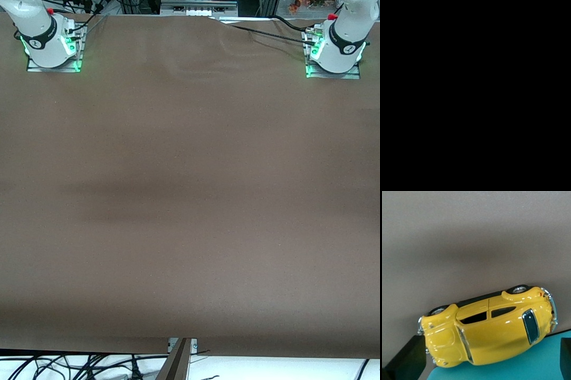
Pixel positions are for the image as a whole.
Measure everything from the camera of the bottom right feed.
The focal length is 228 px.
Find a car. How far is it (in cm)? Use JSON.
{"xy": [491, 331], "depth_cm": 16.0}
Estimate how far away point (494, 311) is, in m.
0.167
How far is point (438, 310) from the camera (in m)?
0.185
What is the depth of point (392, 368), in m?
0.114
